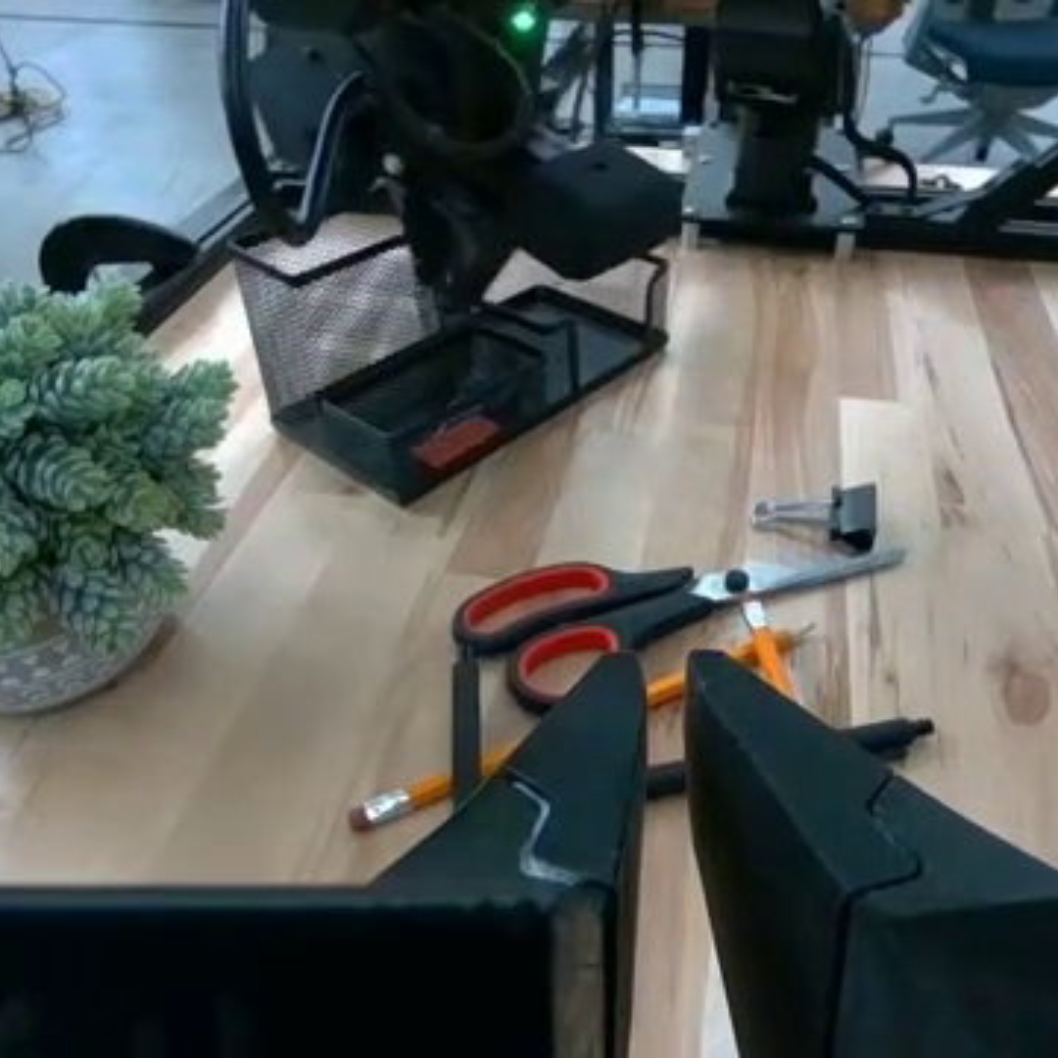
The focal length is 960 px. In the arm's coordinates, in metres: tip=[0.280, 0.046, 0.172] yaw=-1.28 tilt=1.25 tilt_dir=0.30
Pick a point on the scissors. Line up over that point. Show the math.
Scissors: pixel (592, 606)
Going straight down, the gripper lands: below the picture
Offset right in the picture ≈ -0.014 m
Offset up in the picture ≈ 0.210 m
Picture right, in the arm's axes = (cos(yaw), sin(yaw)) = (cos(-1.28), sin(-1.28)) = (0.287, -0.958)
Picture up, in the arm's axes = (-sin(yaw), cos(yaw)) = (0.958, 0.287)
Move = offset right × picture right + offset up × picture up = -0.014 × (0.287, -0.958) + 0.210 × (0.958, 0.287) = (0.197, 0.074) m
Target = tip + move = (0.280, 0.046) + (0.197, 0.074) = (0.477, 0.120) m
Length of the move = √(0.197² + 0.074²) = 0.210 m
Lined up to begin with (within 0.02 m)? 0.210 ≥ 0.02, so no
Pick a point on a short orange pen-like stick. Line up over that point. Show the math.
Short orange pen-like stick: pixel (389, 806)
Going straight down, the gripper lands: below the picture
Offset right in the picture ≈ -0.081 m
Offset up in the picture ≈ 0.117 m
Picture right, in the arm's axes = (cos(yaw), sin(yaw)) = (cos(-1.28), sin(-1.28)) = (0.287, -0.958)
Picture up, in the arm's axes = (-sin(yaw), cos(yaw)) = (0.958, 0.287)
Move = offset right × picture right + offset up × picture up = -0.081 × (0.287, -0.958) + 0.117 × (0.958, 0.287) = (0.089, 0.111) m
Target = tip + move = (0.280, 0.046) + (0.089, 0.111) = (0.369, 0.157) m
Length of the move = √(0.089² + 0.111²) = 0.142 m
Lined up to begin with (within 0.02 m)? 0.142 ≥ 0.02, so no
